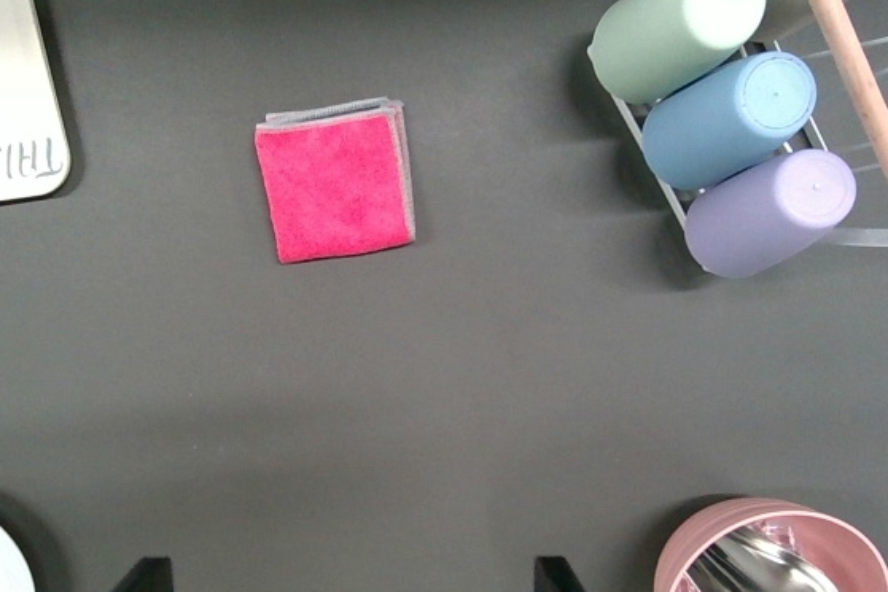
Operator: Estimate the pink cloth's real width, not how big it looks in the image. [centimeters]
Robot: approx. 12.1 centimetres
Operator: how far away is the pink cloth from the camera in this shot
[centimeters]
Robot: approx. 51.4 centimetres
